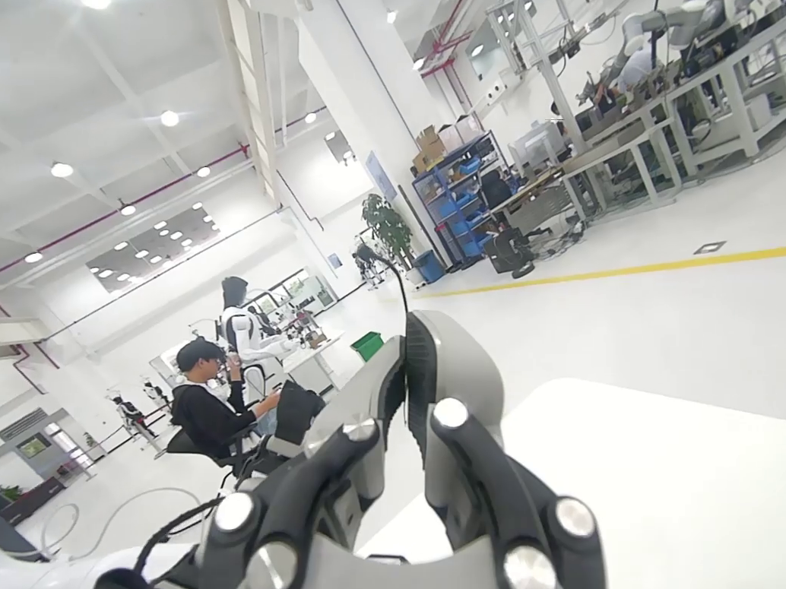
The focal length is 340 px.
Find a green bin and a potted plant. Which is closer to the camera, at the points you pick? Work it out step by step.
Green bin: pixel (362, 346), depth ≈ 273.6 cm
Potted plant: pixel (386, 223), depth ≈ 557.0 cm
Depths: 273.6 < 557.0
Closer: green bin
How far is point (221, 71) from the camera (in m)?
5.302
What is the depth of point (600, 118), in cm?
360.9
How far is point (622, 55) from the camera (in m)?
2.696
